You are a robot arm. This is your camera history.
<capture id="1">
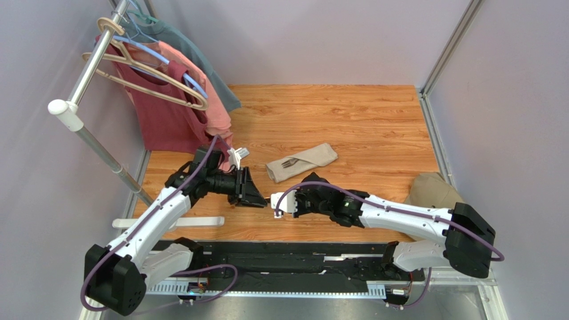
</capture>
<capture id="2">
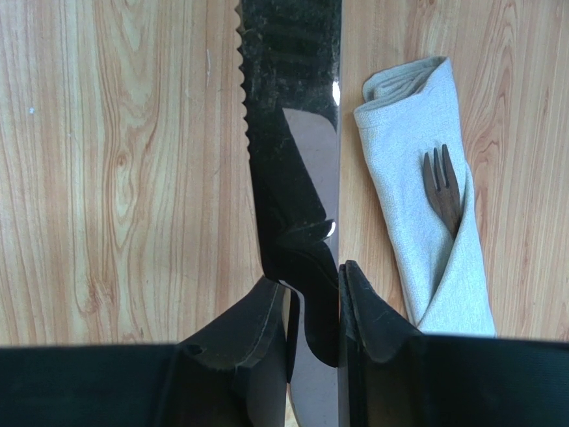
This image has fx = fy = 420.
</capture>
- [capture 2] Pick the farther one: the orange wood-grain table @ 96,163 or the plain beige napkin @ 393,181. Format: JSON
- {"value": "plain beige napkin"}
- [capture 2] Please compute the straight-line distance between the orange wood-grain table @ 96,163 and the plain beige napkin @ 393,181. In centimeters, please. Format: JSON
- {"value_cm": 17.0}
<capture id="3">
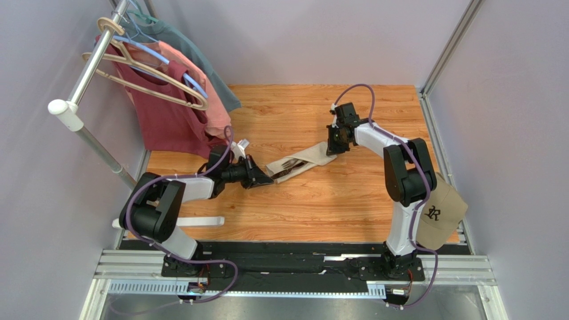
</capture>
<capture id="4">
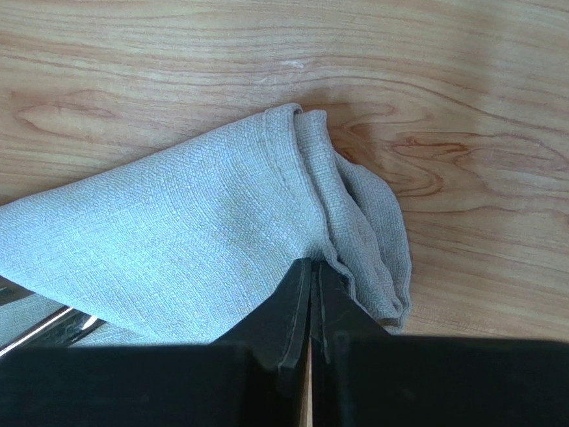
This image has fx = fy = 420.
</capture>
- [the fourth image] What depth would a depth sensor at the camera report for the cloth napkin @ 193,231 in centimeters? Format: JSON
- {"value_cm": 16.7}
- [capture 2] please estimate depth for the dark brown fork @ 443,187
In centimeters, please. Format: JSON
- {"value_cm": 29.3}
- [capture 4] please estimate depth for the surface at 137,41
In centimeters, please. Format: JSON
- {"value_cm": 15.1}
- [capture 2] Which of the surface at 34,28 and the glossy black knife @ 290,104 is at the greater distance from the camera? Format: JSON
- {"value": "surface at 34,28"}
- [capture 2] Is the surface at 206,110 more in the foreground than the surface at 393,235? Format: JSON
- {"value": true}
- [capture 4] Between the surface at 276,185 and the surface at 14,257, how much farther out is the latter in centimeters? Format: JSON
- {"value_cm": 4.8}
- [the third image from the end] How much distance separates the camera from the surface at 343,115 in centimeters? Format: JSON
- {"value_cm": 27.0}
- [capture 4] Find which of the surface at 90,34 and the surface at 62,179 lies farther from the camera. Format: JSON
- {"value": "surface at 62,179"}
